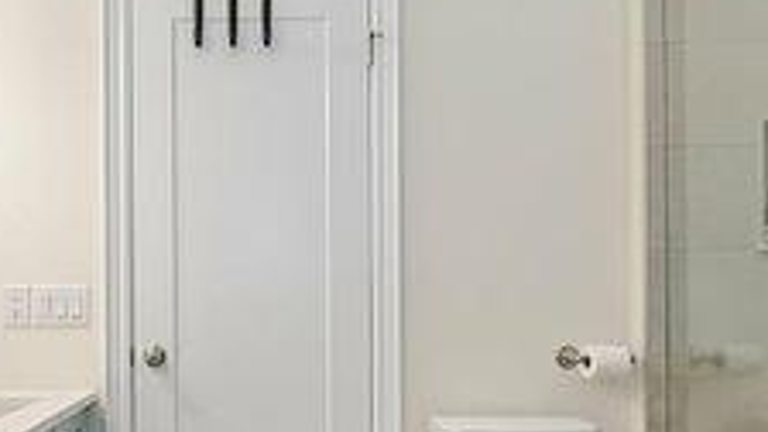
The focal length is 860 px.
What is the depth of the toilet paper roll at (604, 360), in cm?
238.7
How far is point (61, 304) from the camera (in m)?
2.51
